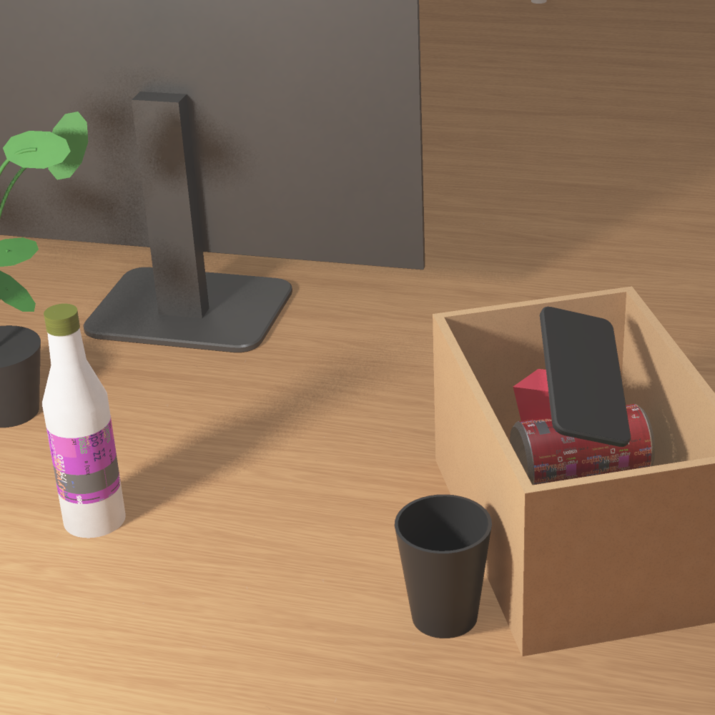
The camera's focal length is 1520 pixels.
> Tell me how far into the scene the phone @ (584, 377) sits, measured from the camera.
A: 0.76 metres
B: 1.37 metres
B
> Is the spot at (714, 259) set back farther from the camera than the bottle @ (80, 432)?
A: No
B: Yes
B
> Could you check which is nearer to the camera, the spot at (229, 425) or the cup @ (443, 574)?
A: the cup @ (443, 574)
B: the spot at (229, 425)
A
